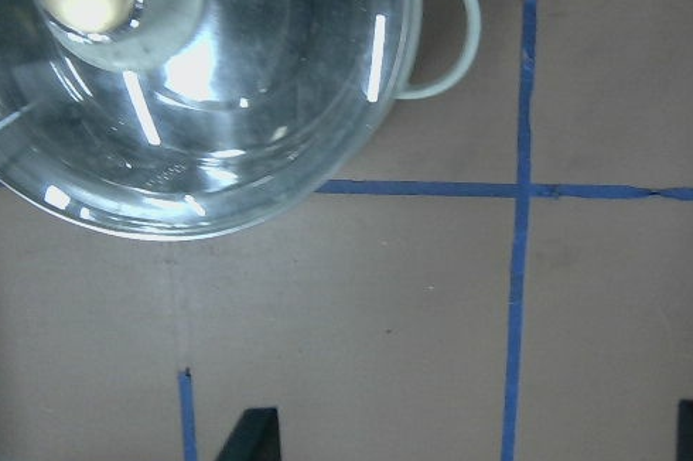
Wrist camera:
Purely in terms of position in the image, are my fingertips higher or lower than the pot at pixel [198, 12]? lower
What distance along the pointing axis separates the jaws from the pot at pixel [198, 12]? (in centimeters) 12.6cm
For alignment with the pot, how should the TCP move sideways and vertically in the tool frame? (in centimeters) left: 10.6cm and up: 11.5cm
